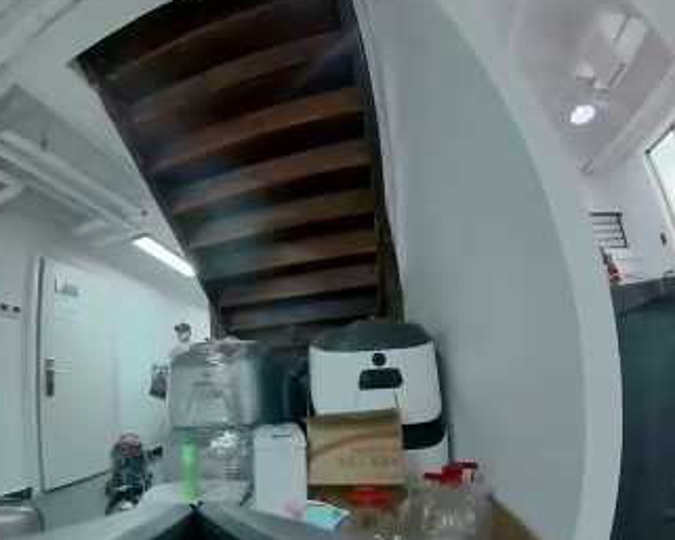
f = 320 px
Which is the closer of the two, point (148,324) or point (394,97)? Pretty sure it's point (394,97).
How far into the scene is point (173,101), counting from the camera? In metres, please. Somewhere near 1.42 metres.
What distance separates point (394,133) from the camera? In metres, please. Maybe 1.88 metres.
